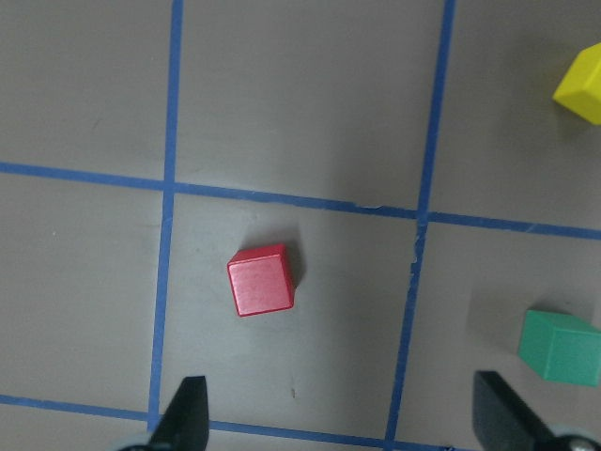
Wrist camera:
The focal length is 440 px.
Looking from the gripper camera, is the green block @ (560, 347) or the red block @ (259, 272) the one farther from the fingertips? the green block
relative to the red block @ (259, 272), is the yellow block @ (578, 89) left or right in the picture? right
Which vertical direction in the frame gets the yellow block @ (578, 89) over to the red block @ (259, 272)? down
